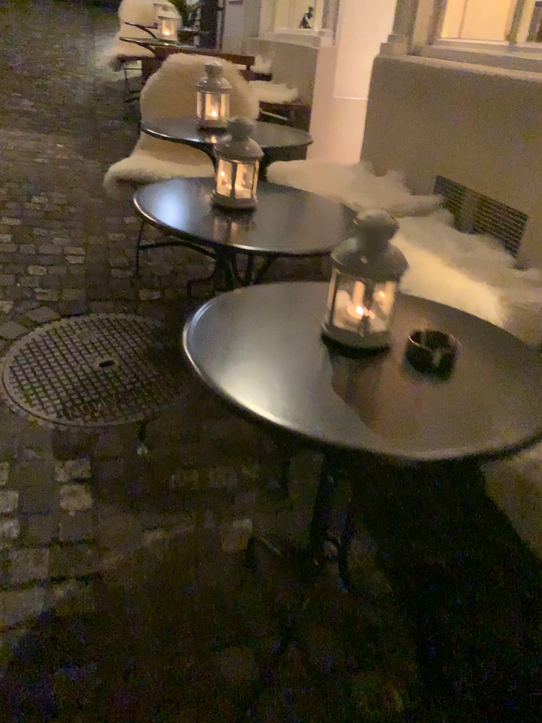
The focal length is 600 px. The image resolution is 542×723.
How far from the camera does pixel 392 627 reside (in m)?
1.36

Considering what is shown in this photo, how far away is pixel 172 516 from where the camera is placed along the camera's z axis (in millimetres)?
1598

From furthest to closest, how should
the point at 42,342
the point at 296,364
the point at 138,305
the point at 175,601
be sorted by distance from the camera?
the point at 138,305, the point at 42,342, the point at 175,601, the point at 296,364

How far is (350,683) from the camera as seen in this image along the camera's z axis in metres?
1.25

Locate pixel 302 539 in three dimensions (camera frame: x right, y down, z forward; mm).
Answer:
(82, 472, 1525)

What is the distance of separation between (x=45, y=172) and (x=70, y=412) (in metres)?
2.32

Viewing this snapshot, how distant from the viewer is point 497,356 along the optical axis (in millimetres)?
976

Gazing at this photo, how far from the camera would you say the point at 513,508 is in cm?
115

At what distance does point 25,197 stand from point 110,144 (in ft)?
4.56

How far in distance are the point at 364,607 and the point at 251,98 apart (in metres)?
2.15

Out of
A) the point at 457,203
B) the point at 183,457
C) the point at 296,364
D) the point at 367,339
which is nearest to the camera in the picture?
the point at 296,364

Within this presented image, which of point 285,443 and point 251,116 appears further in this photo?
point 251,116

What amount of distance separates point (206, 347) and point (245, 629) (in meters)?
0.76

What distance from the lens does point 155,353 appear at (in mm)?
2262

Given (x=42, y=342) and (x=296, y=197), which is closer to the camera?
(x=296, y=197)

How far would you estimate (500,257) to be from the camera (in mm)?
1759

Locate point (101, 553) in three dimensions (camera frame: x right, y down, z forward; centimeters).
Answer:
(-42, 50, 149)

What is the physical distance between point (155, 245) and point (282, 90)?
3.74ft

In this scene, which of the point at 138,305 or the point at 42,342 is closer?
the point at 42,342

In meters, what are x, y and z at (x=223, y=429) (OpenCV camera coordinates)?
(-0.15, 0.24, 1.94)

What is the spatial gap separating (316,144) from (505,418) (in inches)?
117

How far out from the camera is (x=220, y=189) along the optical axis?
1.47 m

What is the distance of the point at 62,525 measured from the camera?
1547 mm
